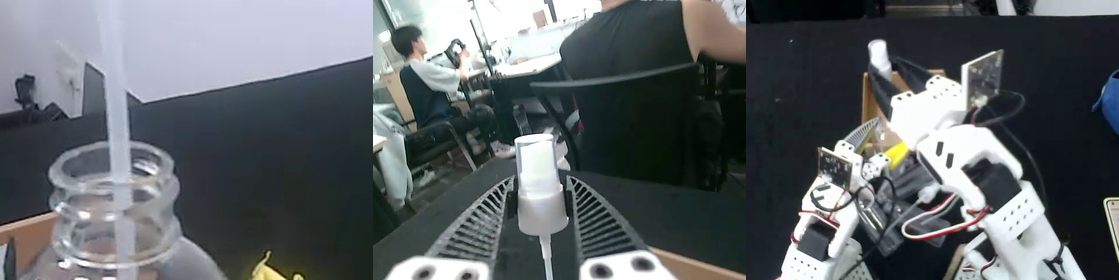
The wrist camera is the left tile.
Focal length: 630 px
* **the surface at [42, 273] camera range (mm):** 111
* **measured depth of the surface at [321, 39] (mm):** 991
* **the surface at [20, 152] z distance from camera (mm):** 534
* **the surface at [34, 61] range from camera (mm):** 1845
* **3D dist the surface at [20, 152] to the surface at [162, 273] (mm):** 448
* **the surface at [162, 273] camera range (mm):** 108
